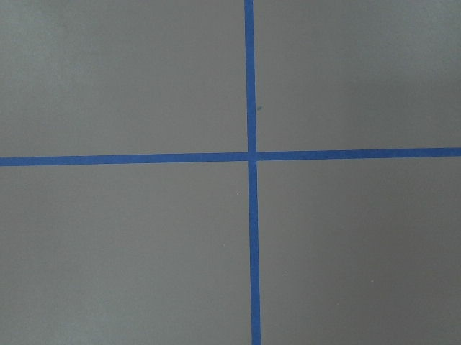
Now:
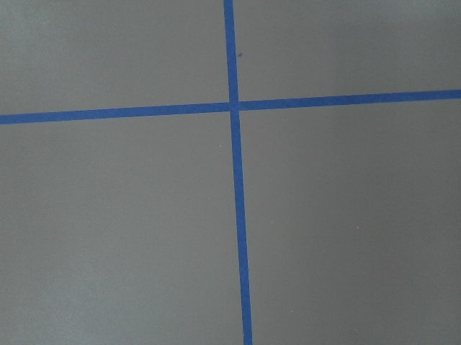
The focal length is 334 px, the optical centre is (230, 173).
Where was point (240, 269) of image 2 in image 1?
[253, 318]
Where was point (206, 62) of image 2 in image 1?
[227, 114]
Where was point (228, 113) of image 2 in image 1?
[246, 162]
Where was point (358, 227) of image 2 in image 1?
[372, 280]
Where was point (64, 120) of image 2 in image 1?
[90, 163]
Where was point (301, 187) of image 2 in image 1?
[315, 237]
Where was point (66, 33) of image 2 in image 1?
[98, 83]
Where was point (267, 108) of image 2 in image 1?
[284, 159]
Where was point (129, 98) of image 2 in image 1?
[152, 145]
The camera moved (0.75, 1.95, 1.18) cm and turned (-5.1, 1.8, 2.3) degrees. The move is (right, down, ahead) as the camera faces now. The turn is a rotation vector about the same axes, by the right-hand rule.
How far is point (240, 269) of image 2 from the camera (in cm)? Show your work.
Match in image 1: (253, 318)
Lens distortion: small
Corrected for the turn = (253, 318) rotated by (5.1, -1.8, -2.3) degrees = (247, 283)
Parallax in y = 283 - 269 = 14 px
Pixels from centre = 283 - 173 = 110 px
Depth = (focal length × move down - pixels from centre × move ahead) / parallax = (334 × 1.95 - 110 × 1.18) / 14 = (651.3 - 129.8) / 14 = 521.5 / 14 = 37.2 cm
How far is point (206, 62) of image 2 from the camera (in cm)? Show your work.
Match in image 1: (227, 114)
Lens distortion: small
Corrected for the turn = (227, 114) rotated by (5.1, -1.8, -2.3) degrees = (213, 83)
Parallax in y = 83 - 62 = 21 px
Pixels from centre = 83 - 173 = -90 px
Depth = (focal length × move down - pixels from centre × move ahead) / parallax = (334 × 1.95 - (-90) × 1.18) / 21 = (651.3 - (-106.2)) / 21 = 757.5 / 21 = 36.1 cm
